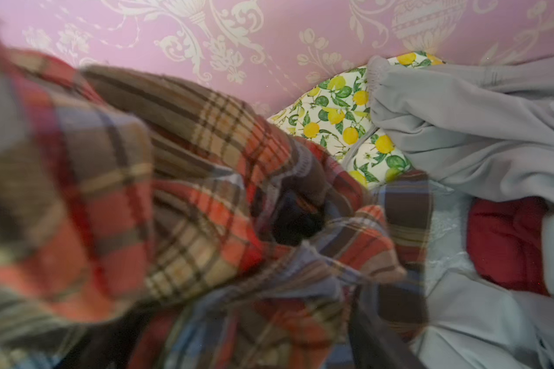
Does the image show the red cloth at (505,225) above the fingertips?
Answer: yes
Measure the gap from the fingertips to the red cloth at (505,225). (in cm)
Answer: 33.1 centimetres
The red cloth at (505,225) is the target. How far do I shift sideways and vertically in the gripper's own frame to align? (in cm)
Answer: 26.9 centimetres right / 10.3 centimetres down
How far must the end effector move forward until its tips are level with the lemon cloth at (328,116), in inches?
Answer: 13.3 inches
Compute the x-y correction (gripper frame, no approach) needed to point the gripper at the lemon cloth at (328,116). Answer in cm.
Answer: 13.8 centimetres right / 6.0 centimetres down
